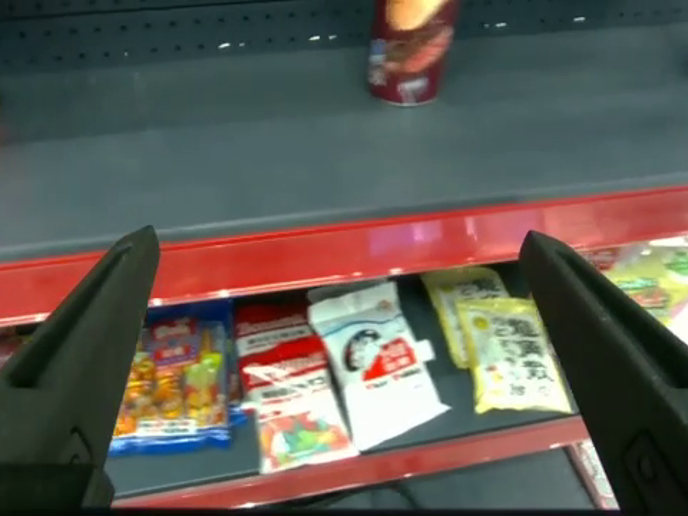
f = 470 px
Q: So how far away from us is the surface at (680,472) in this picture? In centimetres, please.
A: 7.5cm
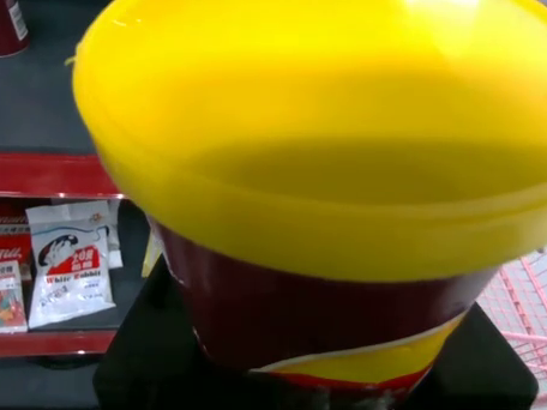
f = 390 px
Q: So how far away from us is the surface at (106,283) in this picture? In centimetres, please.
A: 67.9cm
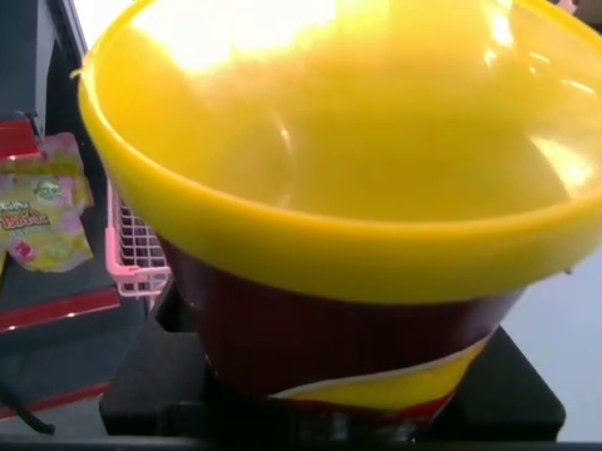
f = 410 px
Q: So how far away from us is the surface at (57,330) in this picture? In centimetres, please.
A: 103.7cm
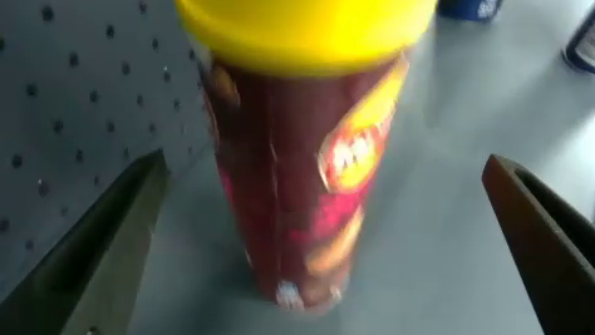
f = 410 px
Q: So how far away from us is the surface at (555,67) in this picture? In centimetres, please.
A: 40.7cm
